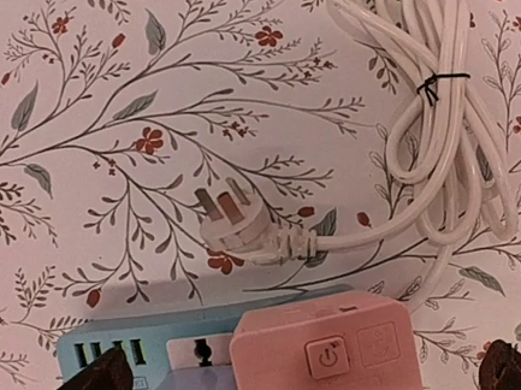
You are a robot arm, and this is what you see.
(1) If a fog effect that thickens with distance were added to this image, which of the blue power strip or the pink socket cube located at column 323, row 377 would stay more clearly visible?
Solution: the pink socket cube
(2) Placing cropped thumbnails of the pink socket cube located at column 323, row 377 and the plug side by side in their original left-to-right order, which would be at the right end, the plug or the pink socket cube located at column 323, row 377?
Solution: the pink socket cube
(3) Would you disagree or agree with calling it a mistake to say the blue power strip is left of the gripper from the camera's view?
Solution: disagree
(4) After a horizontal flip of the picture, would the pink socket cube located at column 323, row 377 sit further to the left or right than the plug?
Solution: left
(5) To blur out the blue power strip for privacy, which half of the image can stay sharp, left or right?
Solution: right
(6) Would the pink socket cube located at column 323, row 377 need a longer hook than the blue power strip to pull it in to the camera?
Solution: no
